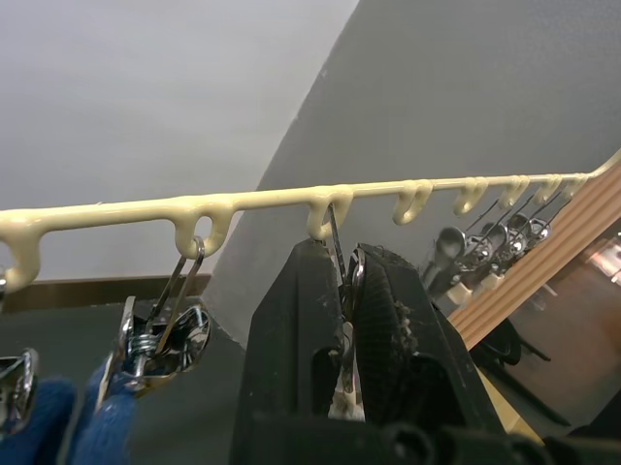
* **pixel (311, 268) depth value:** 80 mm
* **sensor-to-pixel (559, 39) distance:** 524 mm
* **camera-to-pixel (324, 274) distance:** 79 mm
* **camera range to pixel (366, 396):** 73 mm
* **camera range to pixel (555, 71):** 522 mm
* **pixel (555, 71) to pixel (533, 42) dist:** 78 mm
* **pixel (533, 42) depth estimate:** 567 mm
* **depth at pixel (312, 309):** 69 mm
